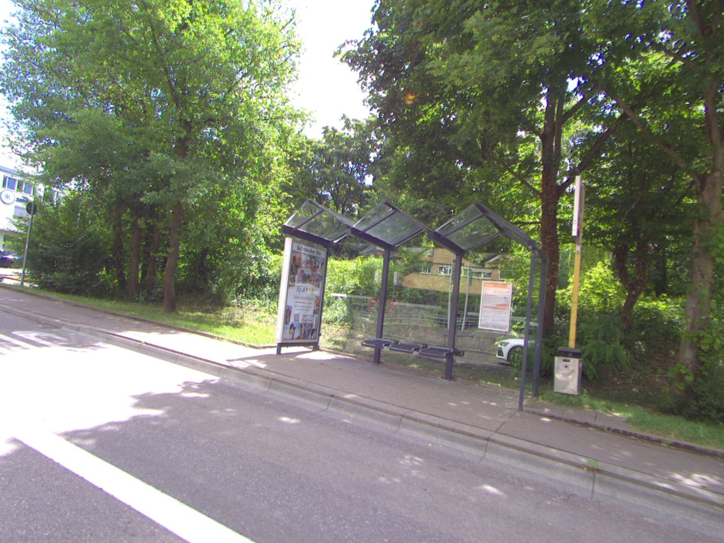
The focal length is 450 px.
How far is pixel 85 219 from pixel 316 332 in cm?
1223

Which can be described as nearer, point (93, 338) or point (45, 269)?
point (93, 338)

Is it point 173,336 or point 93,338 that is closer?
point 93,338

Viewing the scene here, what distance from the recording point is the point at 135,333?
862 centimetres

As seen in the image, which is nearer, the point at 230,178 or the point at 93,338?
the point at 93,338

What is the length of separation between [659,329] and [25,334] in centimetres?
1379

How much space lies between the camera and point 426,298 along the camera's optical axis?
47.1 ft

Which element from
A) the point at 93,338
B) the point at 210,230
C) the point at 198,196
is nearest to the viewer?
the point at 93,338

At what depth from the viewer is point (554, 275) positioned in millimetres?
11382

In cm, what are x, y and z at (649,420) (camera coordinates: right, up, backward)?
(406, -203, -639)

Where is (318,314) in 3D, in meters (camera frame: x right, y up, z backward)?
(-0.96, -0.90, -9.62)

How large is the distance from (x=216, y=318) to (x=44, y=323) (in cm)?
555

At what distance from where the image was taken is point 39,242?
16107mm

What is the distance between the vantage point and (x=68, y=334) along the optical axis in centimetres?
843

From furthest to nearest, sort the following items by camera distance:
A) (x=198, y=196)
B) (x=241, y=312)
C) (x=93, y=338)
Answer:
(x=241, y=312) > (x=198, y=196) > (x=93, y=338)

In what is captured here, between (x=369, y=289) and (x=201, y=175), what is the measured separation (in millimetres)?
6817

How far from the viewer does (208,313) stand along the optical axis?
51.7ft

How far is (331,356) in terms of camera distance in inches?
357

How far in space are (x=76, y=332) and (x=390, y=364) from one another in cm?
653

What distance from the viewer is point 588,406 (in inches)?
273

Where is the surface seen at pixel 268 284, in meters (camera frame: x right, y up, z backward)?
(-3.70, -0.49, -17.43)

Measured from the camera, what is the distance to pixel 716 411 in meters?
7.09

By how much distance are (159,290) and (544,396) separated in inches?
565
